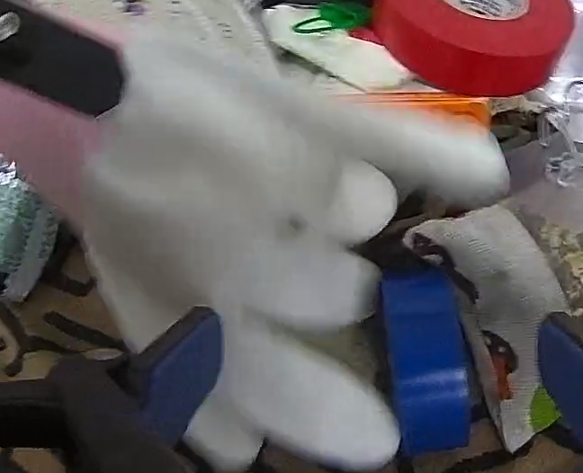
### If you measured from the camera, would the surface at column 491, row 93 or the surface at column 580, row 249 be closer? Use a full sentence.
Of the surface at column 491, row 93 and the surface at column 580, row 249, the one in front from the camera's view is the surface at column 580, row 249.

### closest to cam between the surface at column 110, row 432 and the surface at column 438, row 361? Use a full sentence.
Checking the surface at column 110, row 432 against the surface at column 438, row 361, the one with less depth is the surface at column 110, row 432.

### Tell me how far into the scene the surface at column 372, row 274 sits, measured from the camera. (in centimetres) Use a full sentence.
In camera coordinates, the surface at column 372, row 274 has a depth of 19.7 cm.

### What's farther from the viewpoint: the surface at column 334, row 411 or the surface at column 550, row 31? Use a full sentence.
Measured from the camera, the farther of the surface at column 334, row 411 and the surface at column 550, row 31 is the surface at column 550, row 31.

